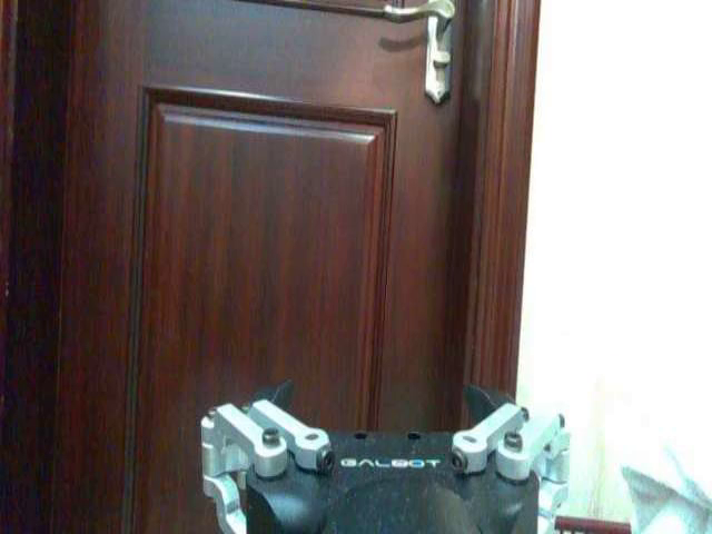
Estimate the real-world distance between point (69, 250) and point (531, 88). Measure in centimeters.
Around 78.5 cm.
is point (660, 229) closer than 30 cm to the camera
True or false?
False.
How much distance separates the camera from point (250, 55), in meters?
Around 0.634 m.
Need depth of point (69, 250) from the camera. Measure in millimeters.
Around 625 mm.
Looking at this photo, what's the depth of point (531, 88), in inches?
Around 21.0 in.
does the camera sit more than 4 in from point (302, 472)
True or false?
True.
